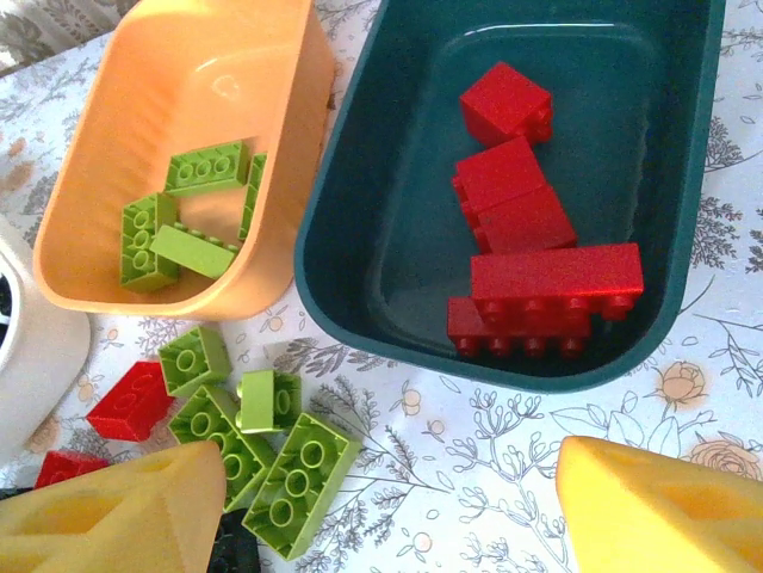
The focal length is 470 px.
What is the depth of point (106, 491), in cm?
7.1
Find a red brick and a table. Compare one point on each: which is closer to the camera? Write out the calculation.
Red brick: at (129, 400), depth ≈ 27.8 cm
Table: at (501, 418), depth ≈ 23.3 cm
Compare the depths: 23.3 < 27.8
Closer: table
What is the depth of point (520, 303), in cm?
18.8
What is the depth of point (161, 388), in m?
0.287
